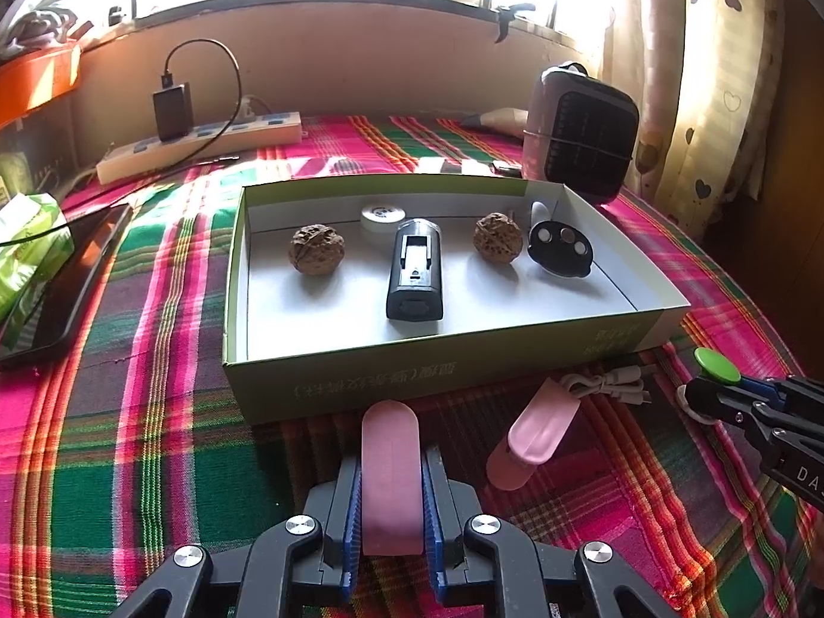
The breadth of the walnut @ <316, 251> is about 2.9 cm.
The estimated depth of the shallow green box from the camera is 18.8 cm.
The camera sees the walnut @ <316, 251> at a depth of 17.7 cm.
